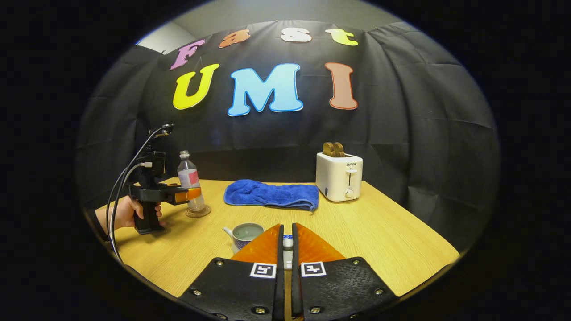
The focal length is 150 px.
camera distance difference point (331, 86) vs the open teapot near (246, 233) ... 345 millimeters
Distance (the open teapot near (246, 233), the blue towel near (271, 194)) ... 257 millimeters
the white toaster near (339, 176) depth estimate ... 429 millimeters
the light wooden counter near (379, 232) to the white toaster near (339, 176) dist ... 235 millimeters
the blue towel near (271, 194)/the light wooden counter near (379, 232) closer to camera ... the light wooden counter
